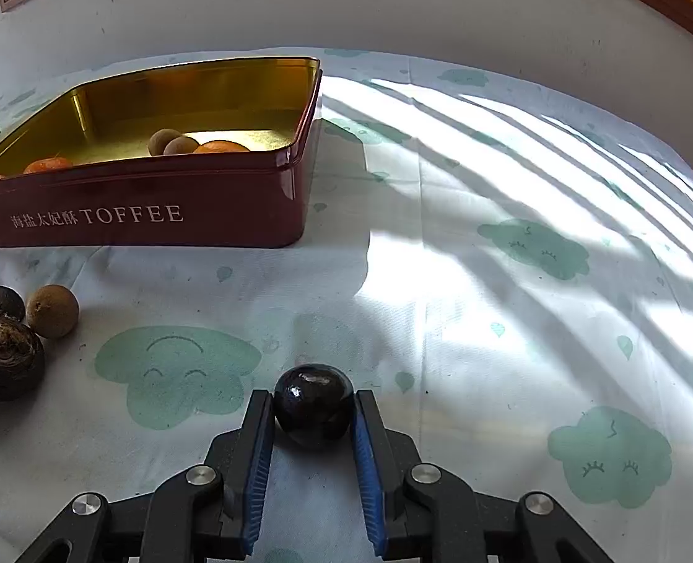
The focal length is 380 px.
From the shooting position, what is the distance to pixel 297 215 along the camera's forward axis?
0.177 m

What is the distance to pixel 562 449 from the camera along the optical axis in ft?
0.388

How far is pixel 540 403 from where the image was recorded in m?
0.132

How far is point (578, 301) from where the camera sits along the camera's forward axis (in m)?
0.171

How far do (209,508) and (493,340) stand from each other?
0.127m

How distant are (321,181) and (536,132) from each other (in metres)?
0.242

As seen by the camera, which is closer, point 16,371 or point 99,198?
point 16,371

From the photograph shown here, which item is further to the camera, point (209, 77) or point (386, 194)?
point (209, 77)

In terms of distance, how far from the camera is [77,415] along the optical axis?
0.371 feet

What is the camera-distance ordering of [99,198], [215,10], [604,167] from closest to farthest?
[99,198] → [604,167] → [215,10]

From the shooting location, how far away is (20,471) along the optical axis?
0.300 ft

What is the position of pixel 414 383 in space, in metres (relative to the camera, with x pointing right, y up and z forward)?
(0.026, -0.037, 0.136)

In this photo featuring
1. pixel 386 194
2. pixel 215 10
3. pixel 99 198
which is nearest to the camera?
pixel 99 198

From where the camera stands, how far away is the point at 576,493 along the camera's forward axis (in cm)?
10.6

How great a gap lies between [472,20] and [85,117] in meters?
0.567

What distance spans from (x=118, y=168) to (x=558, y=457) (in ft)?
0.719

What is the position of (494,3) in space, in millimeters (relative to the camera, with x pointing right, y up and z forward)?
(247, 447, 459)

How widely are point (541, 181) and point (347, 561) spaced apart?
26.9cm

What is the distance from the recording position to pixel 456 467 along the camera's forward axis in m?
0.114

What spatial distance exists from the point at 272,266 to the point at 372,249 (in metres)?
0.049

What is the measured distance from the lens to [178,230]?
0.565 feet

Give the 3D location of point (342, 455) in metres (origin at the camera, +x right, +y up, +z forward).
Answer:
(0.000, -0.057, 0.116)

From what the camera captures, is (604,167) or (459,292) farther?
(604,167)
